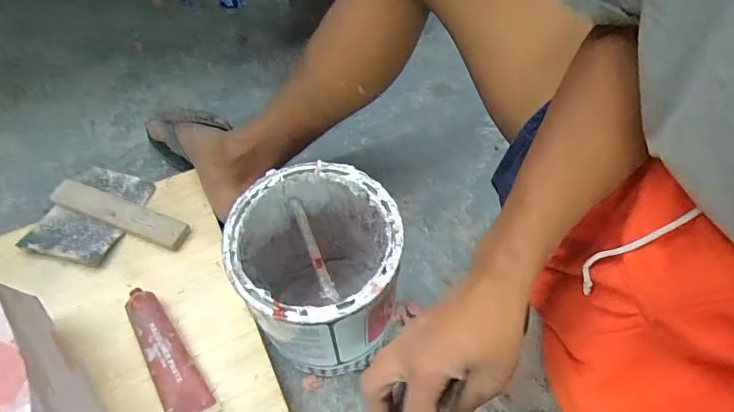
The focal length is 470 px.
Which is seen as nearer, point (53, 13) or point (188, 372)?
point (188, 372)

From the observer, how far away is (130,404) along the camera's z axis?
0.512 m

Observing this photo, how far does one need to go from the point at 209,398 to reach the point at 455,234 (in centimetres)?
38.1

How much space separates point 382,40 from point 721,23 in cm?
33.5

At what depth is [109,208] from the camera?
63.0 cm

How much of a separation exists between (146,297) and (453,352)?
39.2cm

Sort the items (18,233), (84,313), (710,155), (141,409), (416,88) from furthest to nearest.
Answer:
(416,88) → (18,233) → (84,313) → (141,409) → (710,155)

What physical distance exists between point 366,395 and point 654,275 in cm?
23.2

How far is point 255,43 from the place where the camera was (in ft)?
3.527

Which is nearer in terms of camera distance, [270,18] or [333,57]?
[333,57]

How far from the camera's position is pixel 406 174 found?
0.736 m

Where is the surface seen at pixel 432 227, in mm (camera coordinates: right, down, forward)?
(94, 31, 679)

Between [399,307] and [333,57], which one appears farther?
[399,307]

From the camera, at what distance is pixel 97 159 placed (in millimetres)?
748

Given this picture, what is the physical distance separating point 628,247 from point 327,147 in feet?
1.612

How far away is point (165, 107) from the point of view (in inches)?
32.19

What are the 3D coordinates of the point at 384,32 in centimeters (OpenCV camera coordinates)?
(1.8, -18.6, 50.1)

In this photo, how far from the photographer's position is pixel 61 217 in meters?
0.641

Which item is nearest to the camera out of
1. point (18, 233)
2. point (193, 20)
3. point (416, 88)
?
point (18, 233)

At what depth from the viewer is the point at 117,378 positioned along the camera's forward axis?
1.745 feet

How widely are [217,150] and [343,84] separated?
210 millimetres

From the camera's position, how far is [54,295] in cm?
57.8

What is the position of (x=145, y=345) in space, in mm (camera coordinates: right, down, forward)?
(-248, 156, 525)
